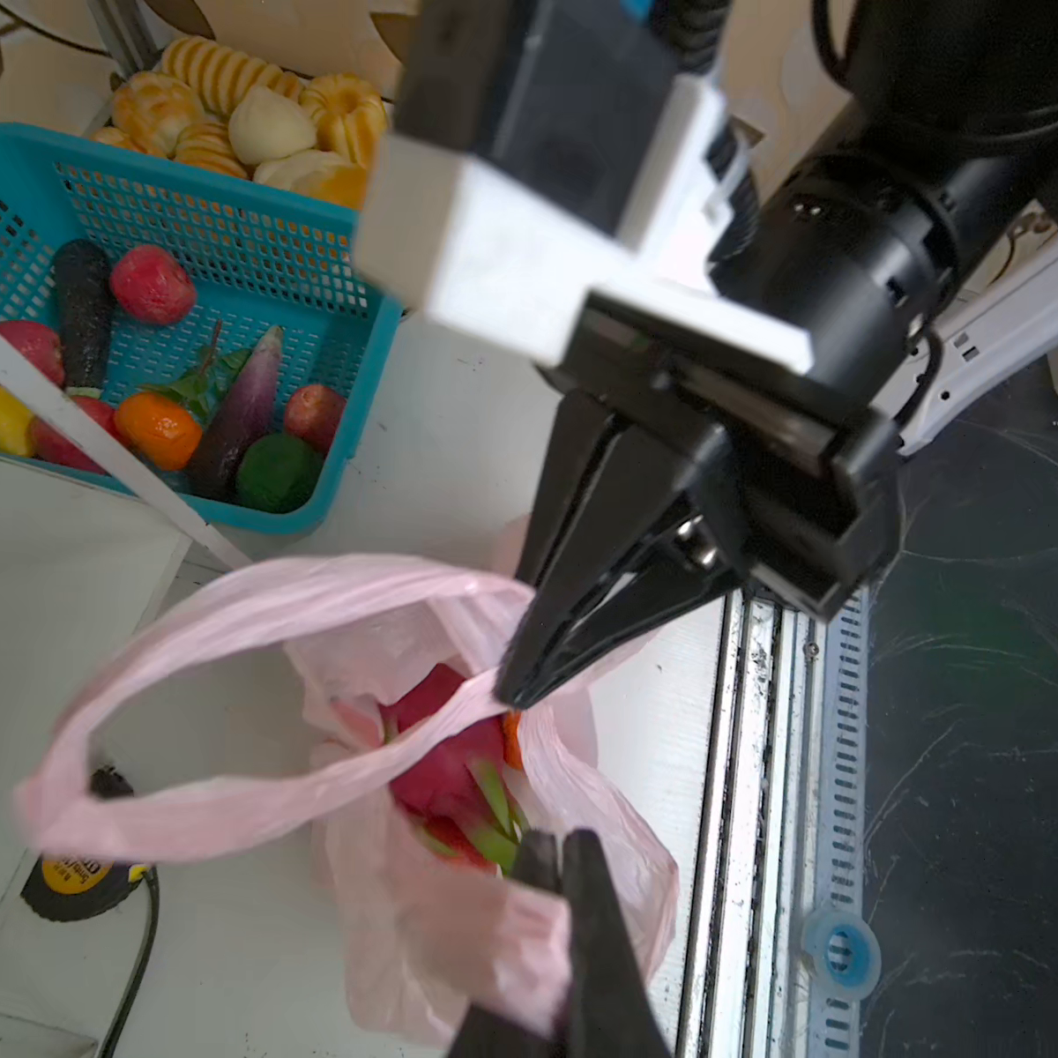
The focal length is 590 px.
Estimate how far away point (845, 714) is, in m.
0.500
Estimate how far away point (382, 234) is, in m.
0.088
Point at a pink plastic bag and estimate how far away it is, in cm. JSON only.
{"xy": [361, 597], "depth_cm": 12.0}
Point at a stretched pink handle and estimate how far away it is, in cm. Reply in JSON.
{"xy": [278, 600], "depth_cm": 11.0}
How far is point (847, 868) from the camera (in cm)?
45.9
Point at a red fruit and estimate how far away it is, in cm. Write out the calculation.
Position in the image: (154, 292)
Endpoints: (129, 312), (178, 262)
Apparent span = √((178 - 129)² + (312 - 262)²) = 70 px
Physical span ≈ 5.6 cm
Distance = focal length · physical span / apparent span = 590 · 5.6 / 70 = 47.2 cm
